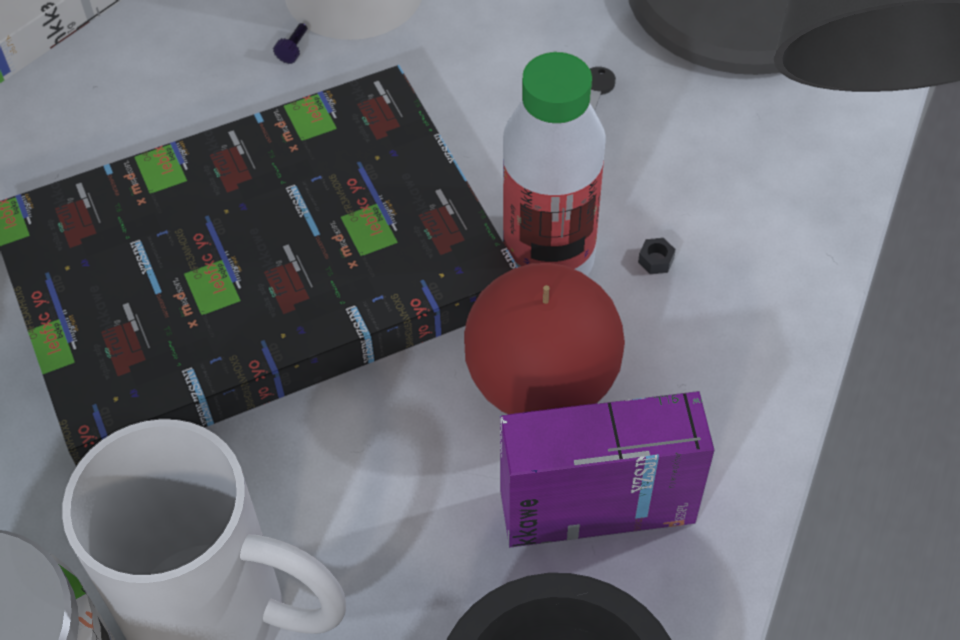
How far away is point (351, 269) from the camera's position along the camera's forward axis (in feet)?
2.27

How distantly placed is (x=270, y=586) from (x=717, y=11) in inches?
16.10

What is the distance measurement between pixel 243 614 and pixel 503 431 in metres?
0.13

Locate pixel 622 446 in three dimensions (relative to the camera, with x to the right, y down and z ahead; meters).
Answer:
(0.058, 0.051, 0.583)

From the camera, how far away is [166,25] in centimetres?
81.7

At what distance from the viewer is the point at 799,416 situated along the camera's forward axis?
2.199 ft

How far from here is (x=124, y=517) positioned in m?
0.58

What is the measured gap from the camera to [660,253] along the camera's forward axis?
0.72 metres

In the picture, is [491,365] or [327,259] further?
[327,259]

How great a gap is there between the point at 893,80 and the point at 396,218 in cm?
26.1

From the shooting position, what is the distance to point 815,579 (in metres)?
1.56

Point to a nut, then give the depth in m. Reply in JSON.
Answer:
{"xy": [656, 248], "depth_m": 0.720}

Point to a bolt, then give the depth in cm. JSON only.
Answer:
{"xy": [289, 45], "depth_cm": 78.8}

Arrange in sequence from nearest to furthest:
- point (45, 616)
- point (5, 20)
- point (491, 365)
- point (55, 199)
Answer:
point (45, 616), point (491, 365), point (55, 199), point (5, 20)

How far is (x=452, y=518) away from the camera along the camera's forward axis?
643 millimetres

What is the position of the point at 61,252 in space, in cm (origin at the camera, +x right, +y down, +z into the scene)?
(-20.4, -3.3, 70.0)

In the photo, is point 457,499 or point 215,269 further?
point 215,269

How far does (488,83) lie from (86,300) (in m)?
0.25

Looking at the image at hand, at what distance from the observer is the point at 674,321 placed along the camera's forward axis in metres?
0.70
